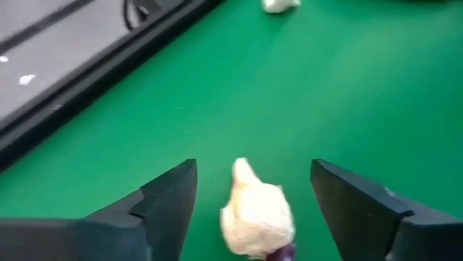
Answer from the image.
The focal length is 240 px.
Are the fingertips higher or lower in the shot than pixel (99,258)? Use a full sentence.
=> In the shot, the fingertips appear higher than pixel (99,258).
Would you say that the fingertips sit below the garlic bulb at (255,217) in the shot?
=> No.
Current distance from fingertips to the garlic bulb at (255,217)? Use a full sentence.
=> The gap from the gripper tips to the garlic bulb at (255,217) is around 32mm.
